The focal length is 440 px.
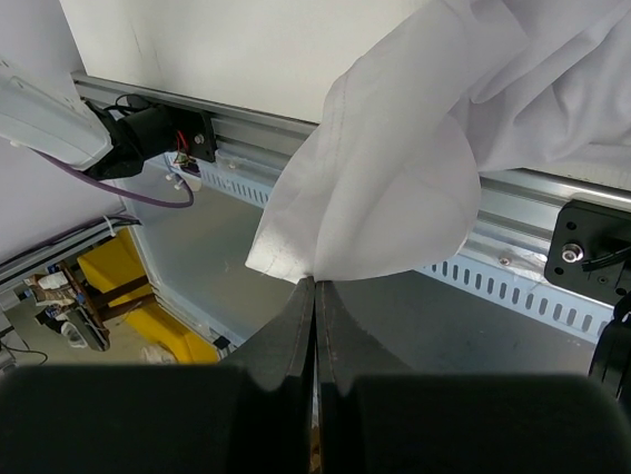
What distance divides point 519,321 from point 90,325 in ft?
8.129

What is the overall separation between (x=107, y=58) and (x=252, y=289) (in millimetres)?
420

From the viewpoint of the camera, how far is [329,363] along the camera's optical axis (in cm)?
7.7

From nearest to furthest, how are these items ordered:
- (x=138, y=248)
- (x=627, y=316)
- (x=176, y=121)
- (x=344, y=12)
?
(x=627, y=316)
(x=344, y=12)
(x=176, y=121)
(x=138, y=248)

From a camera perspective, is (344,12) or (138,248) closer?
(344,12)

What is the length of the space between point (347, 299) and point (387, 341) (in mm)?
68

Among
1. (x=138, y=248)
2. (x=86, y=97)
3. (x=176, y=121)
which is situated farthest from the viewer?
(x=138, y=248)

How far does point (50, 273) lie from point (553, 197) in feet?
8.151

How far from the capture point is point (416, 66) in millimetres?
162

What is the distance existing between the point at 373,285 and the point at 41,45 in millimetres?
680

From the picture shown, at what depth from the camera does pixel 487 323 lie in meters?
0.399

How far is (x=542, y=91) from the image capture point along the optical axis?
0.275 m

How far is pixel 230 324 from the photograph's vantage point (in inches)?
33.50

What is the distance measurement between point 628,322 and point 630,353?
18 mm

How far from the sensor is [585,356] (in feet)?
1.140

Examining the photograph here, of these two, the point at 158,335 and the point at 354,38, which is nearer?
the point at 354,38

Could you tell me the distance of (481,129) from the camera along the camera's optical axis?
1.007 ft

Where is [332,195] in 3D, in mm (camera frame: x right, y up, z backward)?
(6, 15, -153)

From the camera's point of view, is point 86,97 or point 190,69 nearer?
point 190,69

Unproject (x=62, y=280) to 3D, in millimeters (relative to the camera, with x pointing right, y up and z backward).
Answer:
(-1300, -226, -2227)

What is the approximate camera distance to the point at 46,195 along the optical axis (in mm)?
795

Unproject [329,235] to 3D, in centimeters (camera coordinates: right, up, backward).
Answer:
(0.5, 0.1, -14.6)

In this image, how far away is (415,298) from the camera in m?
0.449
